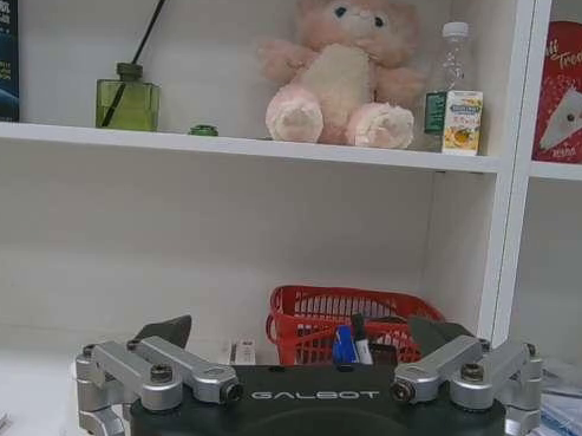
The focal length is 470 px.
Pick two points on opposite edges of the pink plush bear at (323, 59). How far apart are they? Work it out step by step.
True size ~ 21.4 cm
Opposite edges: (259, 55), (402, 65)
Size in pixels = sqrt((402 - 259)**2 + (65 - 55)**2) = 143 px
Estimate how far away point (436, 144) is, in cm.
60.9
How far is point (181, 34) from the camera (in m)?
0.759
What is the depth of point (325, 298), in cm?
79.1
